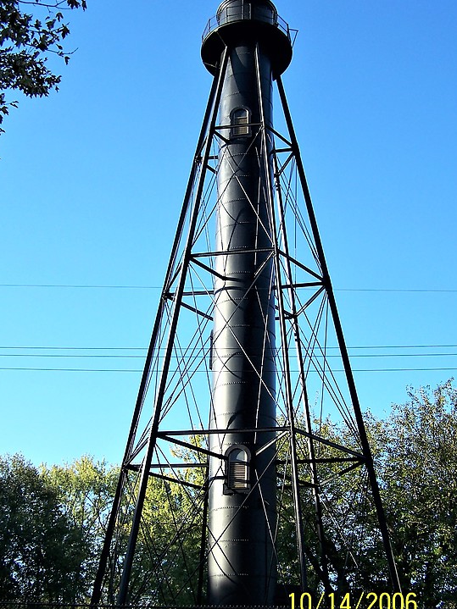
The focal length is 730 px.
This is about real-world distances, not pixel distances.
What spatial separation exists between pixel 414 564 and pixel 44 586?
1403cm

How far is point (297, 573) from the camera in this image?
87.9 feet

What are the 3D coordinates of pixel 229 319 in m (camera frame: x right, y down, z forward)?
(0.02, 0.35, 16.94)

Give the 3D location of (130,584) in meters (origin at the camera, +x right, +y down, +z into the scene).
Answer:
(-4.27, 12.26, 31.87)

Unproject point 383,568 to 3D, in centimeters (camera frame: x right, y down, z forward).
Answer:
(539, 919, 2538)

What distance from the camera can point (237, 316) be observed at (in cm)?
1689

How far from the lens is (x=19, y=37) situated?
9.31 metres

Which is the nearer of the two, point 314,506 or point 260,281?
point 260,281

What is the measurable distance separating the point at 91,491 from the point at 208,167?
2436cm

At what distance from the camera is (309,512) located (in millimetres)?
26914

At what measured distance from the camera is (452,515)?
995 inches

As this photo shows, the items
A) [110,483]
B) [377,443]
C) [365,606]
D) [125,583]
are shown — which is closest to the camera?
[125,583]

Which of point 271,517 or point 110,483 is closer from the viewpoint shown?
point 271,517

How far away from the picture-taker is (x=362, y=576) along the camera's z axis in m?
26.0

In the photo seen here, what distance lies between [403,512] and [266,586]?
1257cm

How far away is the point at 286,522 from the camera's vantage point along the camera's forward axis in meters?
26.6

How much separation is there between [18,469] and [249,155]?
1894 centimetres

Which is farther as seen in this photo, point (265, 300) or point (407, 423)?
point (407, 423)

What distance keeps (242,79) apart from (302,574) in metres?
12.5

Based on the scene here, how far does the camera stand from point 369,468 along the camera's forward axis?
16.3 m

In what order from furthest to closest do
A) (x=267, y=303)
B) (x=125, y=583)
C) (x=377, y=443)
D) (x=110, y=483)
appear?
(x=110, y=483) → (x=377, y=443) → (x=267, y=303) → (x=125, y=583)

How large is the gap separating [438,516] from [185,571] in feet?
31.9

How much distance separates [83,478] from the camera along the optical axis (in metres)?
37.6
